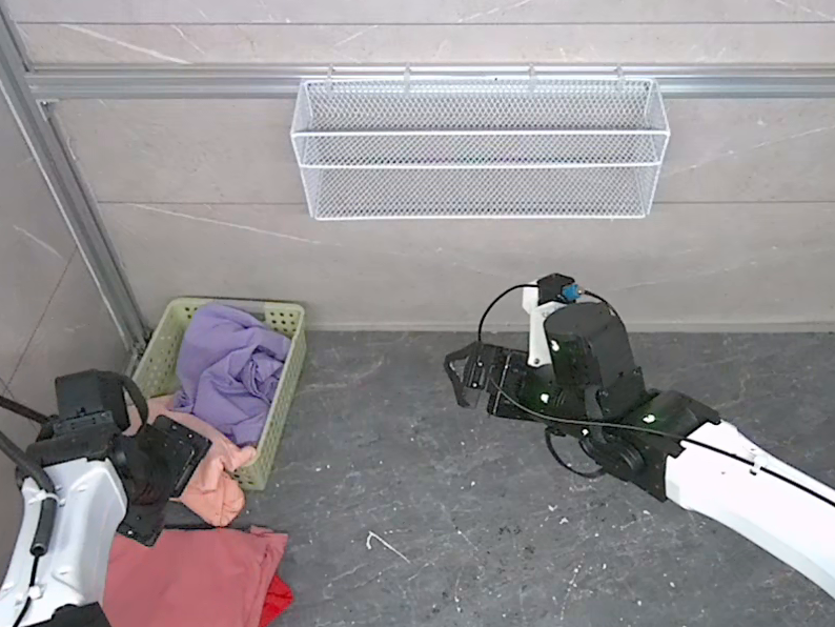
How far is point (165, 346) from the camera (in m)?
1.129
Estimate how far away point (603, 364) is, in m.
0.625
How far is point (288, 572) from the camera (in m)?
0.969
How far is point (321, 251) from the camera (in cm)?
114.5
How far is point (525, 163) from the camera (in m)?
0.952
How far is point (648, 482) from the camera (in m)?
0.623
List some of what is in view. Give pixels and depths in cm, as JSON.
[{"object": "white wire mesh basket", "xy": [368, 158], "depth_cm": 95.3}]
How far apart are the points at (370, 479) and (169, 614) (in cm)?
30.9
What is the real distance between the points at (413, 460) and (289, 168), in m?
0.421
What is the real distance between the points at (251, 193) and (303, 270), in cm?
14.7
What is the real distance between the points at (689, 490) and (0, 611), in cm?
47.7
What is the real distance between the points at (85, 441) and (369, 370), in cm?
58.5
